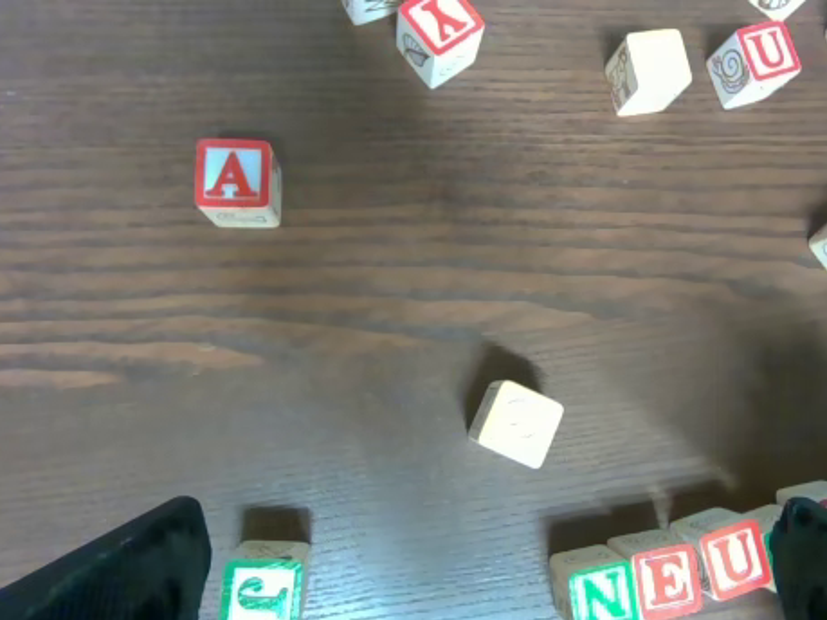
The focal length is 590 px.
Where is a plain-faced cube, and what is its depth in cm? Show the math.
Position in the image: (518, 420)
Edges: (479, 406), (554, 438)
Apparent span = √((554 - 479)² + (438 - 406)²) = 82 px
Real span ≈ 3.6 cm
Distance = focal length × real span / apparent span = 590 × 3.6 / 82 = 25.9 cm
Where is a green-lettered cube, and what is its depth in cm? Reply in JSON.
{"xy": [262, 597], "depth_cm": 23.0}
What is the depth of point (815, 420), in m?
0.32
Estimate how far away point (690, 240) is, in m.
0.32
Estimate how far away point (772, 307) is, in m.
0.32
